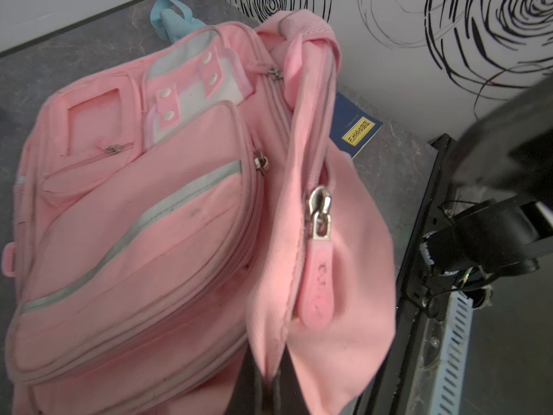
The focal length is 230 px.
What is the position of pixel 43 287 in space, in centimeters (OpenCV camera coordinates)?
(-19.6, 6.3, 18.5)

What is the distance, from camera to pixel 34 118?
1.078 ft

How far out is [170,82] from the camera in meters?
0.26

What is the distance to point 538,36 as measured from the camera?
15.78 inches

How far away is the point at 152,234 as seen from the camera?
14.7 centimetres

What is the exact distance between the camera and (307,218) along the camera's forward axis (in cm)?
9.0

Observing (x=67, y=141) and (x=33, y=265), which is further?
(x=67, y=141)

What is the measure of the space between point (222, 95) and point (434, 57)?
19.38 inches

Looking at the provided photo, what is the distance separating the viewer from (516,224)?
274mm

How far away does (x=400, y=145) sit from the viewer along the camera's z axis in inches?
20.12

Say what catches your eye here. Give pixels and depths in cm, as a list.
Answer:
- blue book (356, 128): 48.3 cm

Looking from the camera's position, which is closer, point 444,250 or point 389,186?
point 444,250

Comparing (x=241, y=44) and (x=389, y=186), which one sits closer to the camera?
(x=241, y=44)

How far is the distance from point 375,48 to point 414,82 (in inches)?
4.39

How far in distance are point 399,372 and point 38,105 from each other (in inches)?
25.07

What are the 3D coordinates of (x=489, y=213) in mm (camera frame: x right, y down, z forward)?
(255, 7, 289)

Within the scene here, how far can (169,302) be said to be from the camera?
0.14 metres

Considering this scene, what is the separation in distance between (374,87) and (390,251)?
0.58 meters
